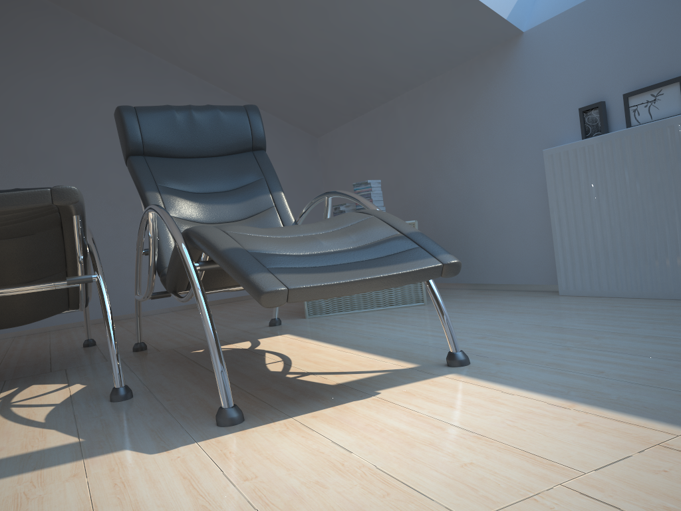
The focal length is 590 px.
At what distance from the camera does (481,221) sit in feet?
12.8

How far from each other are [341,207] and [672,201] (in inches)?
75.8

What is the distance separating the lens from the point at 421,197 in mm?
4475

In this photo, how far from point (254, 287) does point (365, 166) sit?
3.82 metres

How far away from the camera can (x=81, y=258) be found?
7.19 feet

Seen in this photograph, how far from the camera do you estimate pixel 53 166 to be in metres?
4.89

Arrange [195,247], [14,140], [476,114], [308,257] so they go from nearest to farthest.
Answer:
1. [308,257]
2. [195,247]
3. [476,114]
4. [14,140]

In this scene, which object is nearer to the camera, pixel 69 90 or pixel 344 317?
pixel 344 317

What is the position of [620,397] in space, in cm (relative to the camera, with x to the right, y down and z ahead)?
(66, 33, 138)

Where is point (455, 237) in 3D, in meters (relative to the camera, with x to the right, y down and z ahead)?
(0.81, -0.13, 4.17)

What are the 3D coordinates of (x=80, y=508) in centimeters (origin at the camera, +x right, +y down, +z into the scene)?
(-49, 48, 112)

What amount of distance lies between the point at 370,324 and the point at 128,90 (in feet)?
11.3

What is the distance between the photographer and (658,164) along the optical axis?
2621 mm

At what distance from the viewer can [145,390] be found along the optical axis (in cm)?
210

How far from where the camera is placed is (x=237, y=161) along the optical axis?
10.1 feet

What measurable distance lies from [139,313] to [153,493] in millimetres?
1950

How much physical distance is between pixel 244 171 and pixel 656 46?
2026 millimetres

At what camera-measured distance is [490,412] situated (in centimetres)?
139

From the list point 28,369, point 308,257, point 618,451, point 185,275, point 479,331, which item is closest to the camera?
point 618,451

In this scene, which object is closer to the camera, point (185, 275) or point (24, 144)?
point (185, 275)

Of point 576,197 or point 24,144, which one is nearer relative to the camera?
point 576,197

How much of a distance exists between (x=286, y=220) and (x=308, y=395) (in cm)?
124

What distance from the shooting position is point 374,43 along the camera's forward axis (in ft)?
13.1
